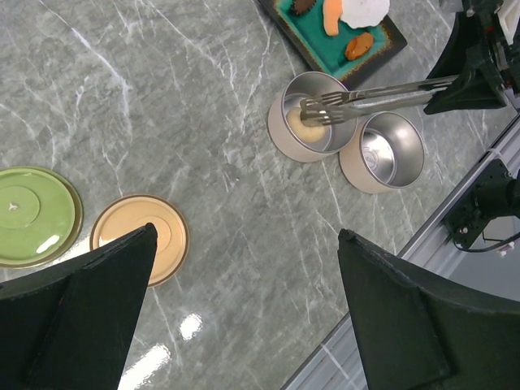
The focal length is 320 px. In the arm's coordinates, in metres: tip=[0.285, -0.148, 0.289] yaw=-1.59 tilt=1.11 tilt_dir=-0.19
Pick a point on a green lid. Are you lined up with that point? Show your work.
Green lid: pixel (36, 203)
Spot straight below the gripper: (187, 250)
Error right in the image ≈ -0.168 m
Error up in the image ≈ 0.046 m
Image right, in the arm's axes = (cos(yaw), sin(yaw)) = (cos(-1.59), sin(-1.59)) = (-0.019, -1.000)
Image up, in the arm's axes = (-sin(yaw), cos(yaw)) = (1.000, -0.019)
Move = error right × image right + error up × image up = -0.168 × (-0.019, -1.000) + 0.046 × (1.000, -0.019) = (0.049, 0.167) m
Goal = tip + move = (0.285, -0.148) + (0.049, 0.167) = (0.334, 0.019) m
Length of the move = √(0.049² + 0.167²) = 0.174 m
Lined up (within 0.02 m)? 0.174 ≥ 0.02, so no
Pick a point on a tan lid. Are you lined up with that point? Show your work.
Tan lid: pixel (132, 211)
Spot straight below the gripper: (187, 250)
Error right in the image ≈ -0.067 m
Error up in the image ≈ 0.044 m
Image right, in the arm's axes = (cos(yaw), sin(yaw)) = (cos(-1.59), sin(-1.59)) = (-0.019, -1.000)
Image up, in the arm's axes = (-sin(yaw), cos(yaw)) = (1.000, -0.019)
Move = error right × image right + error up × image up = -0.067 × (-0.019, -1.000) + 0.044 × (1.000, -0.019) = (0.045, 0.066) m
Goal = tip + move = (0.285, -0.148) + (0.045, 0.066) = (0.330, -0.082) m
Length of the move = √(0.045² + 0.066²) = 0.080 m
Lined up (within 0.02 m)? 0.080 ≥ 0.02, so no
